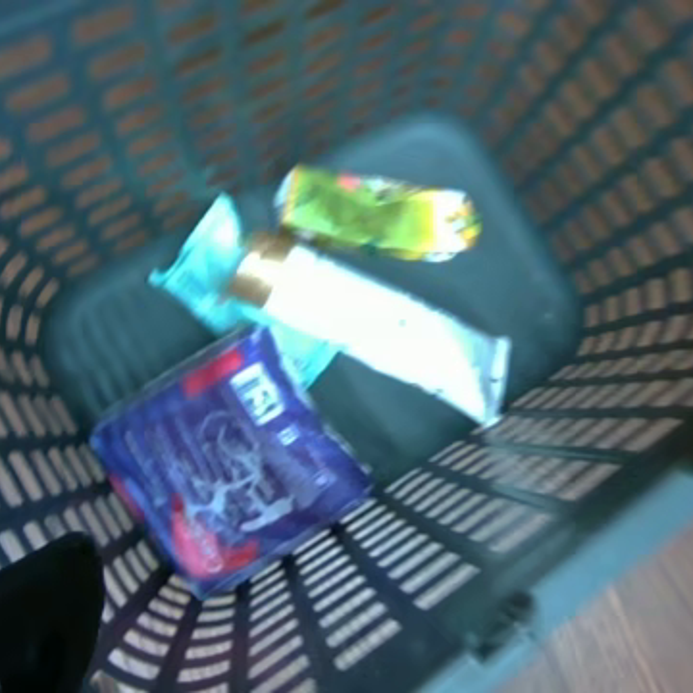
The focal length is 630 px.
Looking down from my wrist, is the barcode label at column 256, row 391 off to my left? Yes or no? yes
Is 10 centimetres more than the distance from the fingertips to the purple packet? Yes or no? no
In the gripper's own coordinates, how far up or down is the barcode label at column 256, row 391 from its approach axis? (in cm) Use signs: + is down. 11.3
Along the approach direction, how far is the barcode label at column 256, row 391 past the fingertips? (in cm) 25.0
